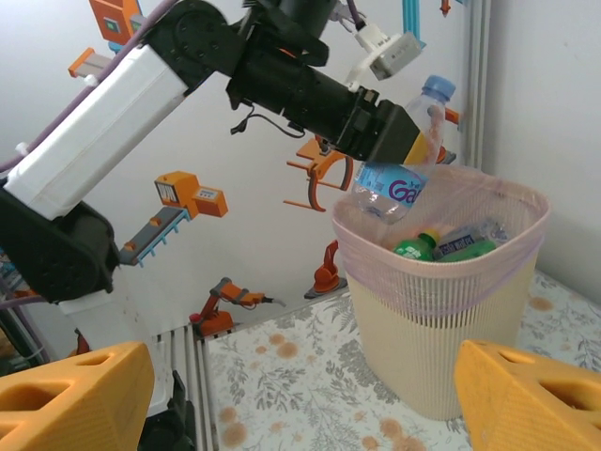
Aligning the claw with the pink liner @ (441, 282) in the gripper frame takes 0.15 metres to the right and 0.16 metres down.
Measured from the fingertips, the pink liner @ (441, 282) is 0.35 metres away.
